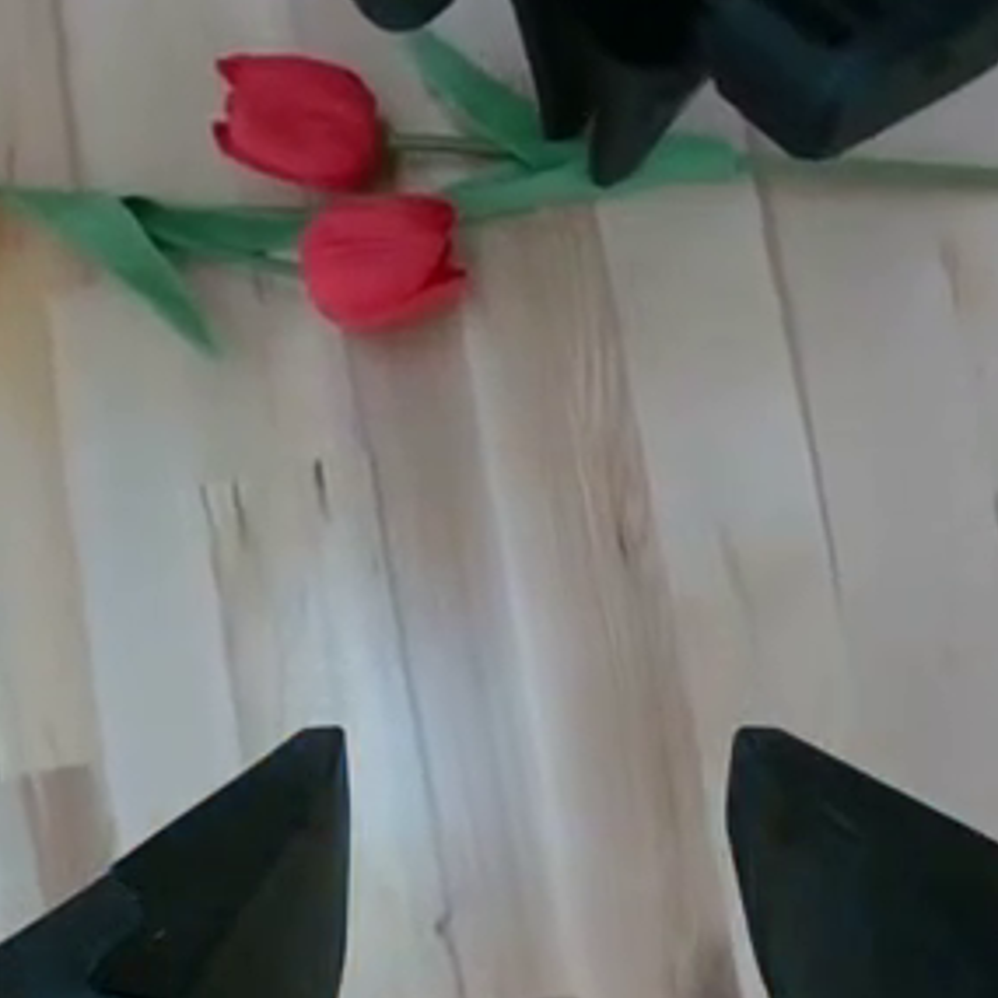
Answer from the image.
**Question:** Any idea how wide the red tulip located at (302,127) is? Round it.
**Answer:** 5 centimeters

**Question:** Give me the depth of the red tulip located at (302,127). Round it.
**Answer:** 32 centimeters

